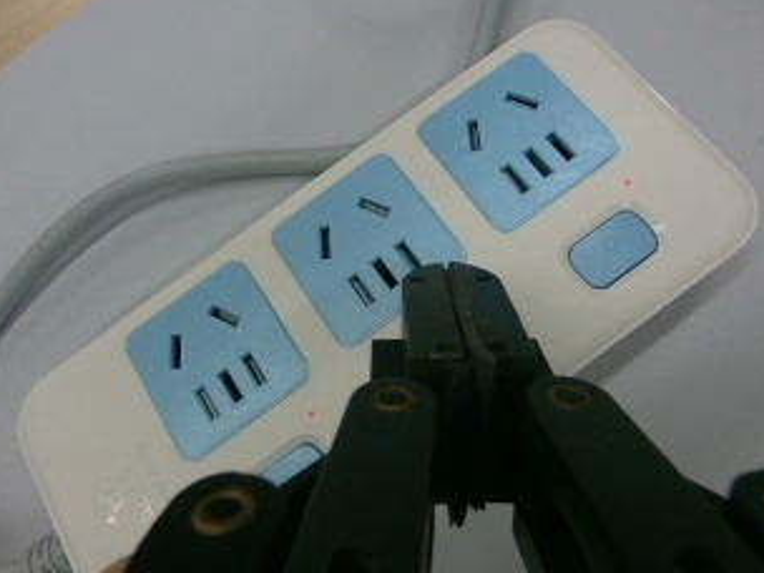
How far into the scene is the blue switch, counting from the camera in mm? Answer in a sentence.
The blue switch has a depth from the camera of 115 millimetres.
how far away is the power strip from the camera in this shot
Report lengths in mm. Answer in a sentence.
The power strip sits 121 millimetres from the camera.
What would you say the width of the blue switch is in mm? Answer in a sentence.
The blue switch measures 11 millimetres across.
